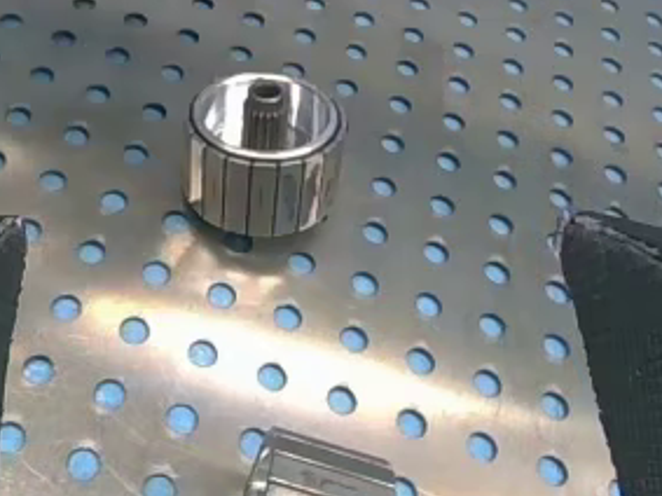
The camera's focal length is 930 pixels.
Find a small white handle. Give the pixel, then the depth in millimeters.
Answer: Not in the image.
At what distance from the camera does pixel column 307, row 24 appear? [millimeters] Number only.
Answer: 279
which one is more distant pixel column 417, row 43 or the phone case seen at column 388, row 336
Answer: Not in frame.
